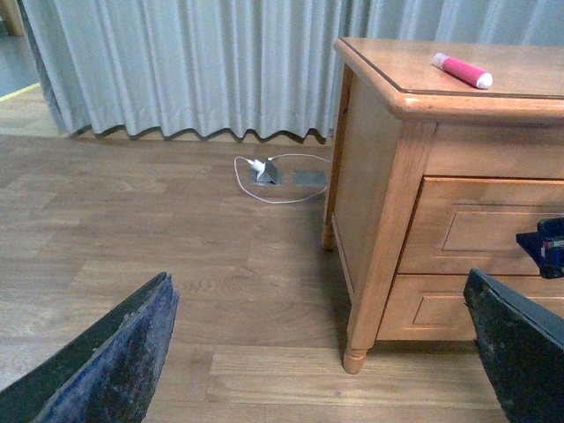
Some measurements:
Operator: is the wood floor seen at (x=133, y=239) further away than 50 centimeters from cam
Robot: yes
Operator: is the spot at pixel (x=367, y=213) further away than 100 centimeters from cam
Robot: no
Operator: is the spot at pixel (x=420, y=181) further away than 90 centimeters from cam
Robot: no
Operator: is the spot at pixel (x=173, y=104) further away than 300 centimeters from cam
Robot: no
